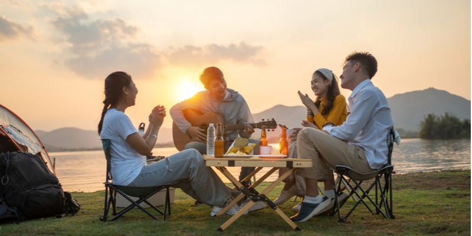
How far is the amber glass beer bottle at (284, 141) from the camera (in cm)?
329.7
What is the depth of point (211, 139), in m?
3.379
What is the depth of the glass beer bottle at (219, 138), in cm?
293.0
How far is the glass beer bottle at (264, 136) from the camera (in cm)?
343.2
